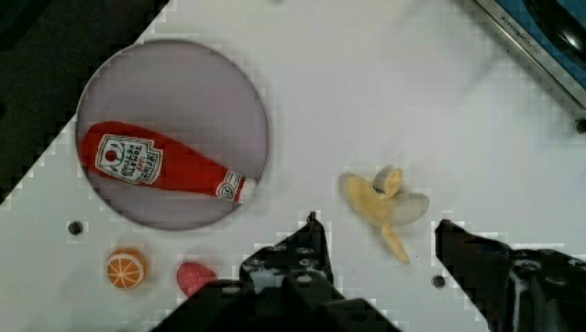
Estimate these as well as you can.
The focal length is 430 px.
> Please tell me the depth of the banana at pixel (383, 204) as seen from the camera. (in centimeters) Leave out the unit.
57.6
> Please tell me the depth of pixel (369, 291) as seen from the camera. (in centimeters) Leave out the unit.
57.9
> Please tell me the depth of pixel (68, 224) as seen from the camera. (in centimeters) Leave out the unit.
58.4
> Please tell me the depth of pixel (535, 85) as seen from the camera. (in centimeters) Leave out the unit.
58.8
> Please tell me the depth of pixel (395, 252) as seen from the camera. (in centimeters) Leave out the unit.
57.9
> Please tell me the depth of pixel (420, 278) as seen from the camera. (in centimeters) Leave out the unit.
58.0
